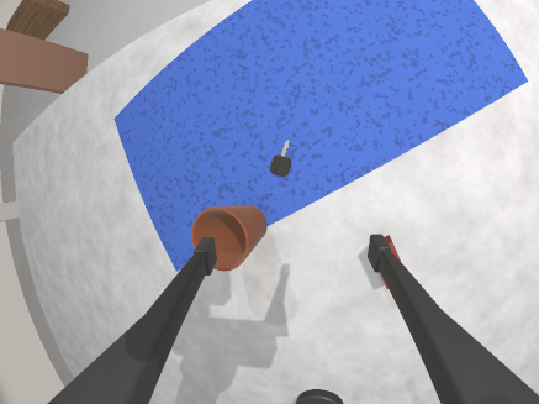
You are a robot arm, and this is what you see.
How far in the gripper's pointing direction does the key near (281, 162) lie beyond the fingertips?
roughly 23.7 cm
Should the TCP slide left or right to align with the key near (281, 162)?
left
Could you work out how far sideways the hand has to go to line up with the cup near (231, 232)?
left by 8.6 cm
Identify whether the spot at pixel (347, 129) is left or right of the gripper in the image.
right
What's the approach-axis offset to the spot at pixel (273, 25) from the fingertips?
roughly 29.2 cm
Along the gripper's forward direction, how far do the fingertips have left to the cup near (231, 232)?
roughly 22.0 cm
